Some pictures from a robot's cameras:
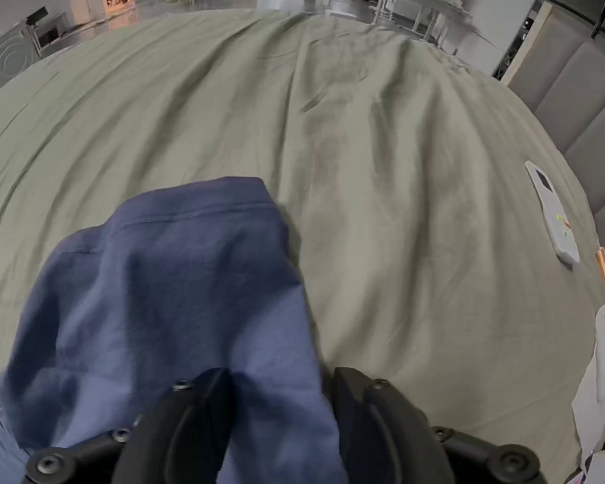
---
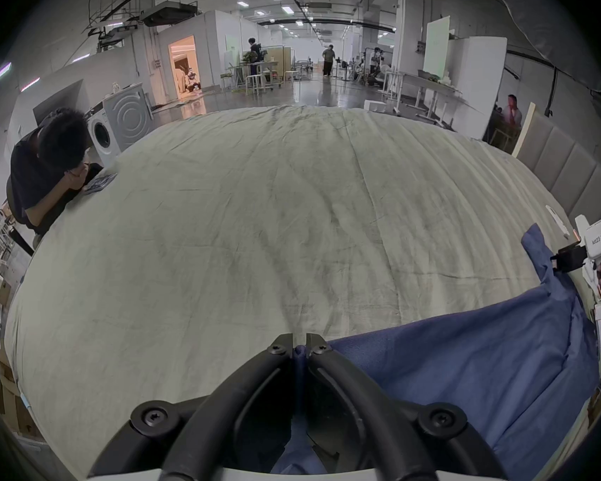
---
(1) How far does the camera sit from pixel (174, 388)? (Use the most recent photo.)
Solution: ~123 millimetres.
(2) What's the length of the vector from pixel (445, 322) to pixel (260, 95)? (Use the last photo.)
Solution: ~4827 millimetres.
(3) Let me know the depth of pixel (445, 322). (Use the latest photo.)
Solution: ~130 millimetres.
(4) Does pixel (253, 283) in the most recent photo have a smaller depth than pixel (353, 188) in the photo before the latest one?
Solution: No.
